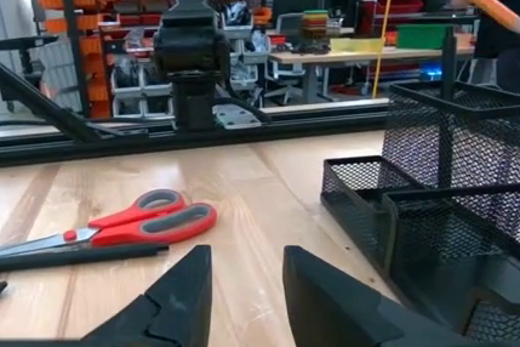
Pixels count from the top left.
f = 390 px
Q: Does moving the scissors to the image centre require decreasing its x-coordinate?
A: no
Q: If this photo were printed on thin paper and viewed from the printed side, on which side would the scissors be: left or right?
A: left
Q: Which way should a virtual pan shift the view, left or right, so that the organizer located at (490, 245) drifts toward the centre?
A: right
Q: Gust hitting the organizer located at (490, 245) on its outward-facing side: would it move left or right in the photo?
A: left
